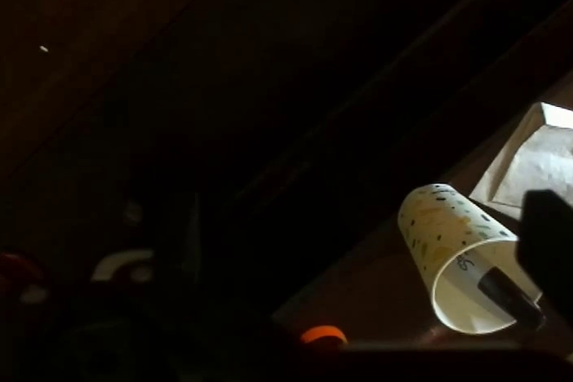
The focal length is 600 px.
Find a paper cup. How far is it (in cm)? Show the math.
Location: (459, 242)
Edges: (437, 183), (499, 329)
Size in the image = sqrt((499 - 437)^2 + (329 - 183)^2) = 159 px
Real size: about 12.6 cm
Distance from the camera = focal length * real size / size in the image = 600 * 12.6 / 159 = 47.5 cm
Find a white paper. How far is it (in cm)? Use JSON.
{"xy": [568, 155], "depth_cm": 53.4}
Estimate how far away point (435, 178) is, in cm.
54.0
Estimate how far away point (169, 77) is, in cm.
72.1
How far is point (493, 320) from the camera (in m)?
0.462
